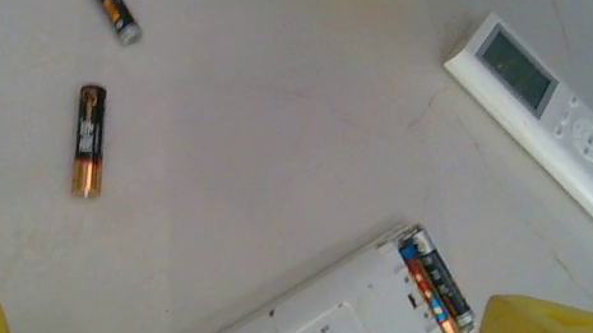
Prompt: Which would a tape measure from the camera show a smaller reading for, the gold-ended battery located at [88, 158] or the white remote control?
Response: The gold-ended battery

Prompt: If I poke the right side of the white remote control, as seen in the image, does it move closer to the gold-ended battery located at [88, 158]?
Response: Yes

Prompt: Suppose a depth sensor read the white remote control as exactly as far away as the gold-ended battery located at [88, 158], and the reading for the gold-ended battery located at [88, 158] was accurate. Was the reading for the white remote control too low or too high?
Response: Too low

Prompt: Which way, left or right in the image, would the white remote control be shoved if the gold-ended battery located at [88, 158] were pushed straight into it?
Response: Right

